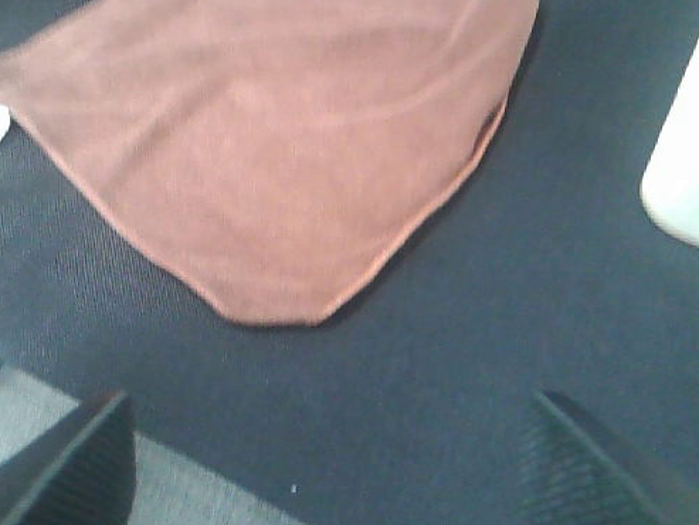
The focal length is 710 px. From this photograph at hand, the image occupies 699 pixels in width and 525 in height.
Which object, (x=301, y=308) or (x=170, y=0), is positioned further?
(x=170, y=0)

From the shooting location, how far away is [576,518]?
0.101 metres

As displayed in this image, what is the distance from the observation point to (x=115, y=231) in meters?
0.411

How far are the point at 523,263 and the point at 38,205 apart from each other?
0.941ft

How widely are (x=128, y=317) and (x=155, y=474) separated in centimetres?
8.8

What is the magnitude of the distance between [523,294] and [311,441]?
5.62 inches

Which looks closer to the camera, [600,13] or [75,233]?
[75,233]

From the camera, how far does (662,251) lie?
413 millimetres

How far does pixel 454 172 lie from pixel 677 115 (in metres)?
0.123

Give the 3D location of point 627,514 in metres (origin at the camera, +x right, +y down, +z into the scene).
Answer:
(0.033, 0.030, 0.088)

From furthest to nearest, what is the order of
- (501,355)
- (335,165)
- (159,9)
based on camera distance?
(159,9)
(335,165)
(501,355)

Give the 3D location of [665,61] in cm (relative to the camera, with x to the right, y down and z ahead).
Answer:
(21.4, -13.6, 49.2)

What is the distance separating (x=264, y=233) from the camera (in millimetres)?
411

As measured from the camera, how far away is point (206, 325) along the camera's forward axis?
1.251 ft

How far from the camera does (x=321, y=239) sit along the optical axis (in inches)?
16.12

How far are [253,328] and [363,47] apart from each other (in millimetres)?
226

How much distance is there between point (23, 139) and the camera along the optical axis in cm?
44.6

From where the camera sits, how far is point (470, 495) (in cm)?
33.9

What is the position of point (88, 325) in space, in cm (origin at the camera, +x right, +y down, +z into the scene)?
(-14.1, 3.4, 38.0)

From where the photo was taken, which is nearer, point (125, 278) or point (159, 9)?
point (125, 278)

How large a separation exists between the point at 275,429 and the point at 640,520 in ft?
0.925

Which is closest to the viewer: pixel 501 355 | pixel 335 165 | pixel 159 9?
pixel 501 355

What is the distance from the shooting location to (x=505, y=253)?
1.343 ft
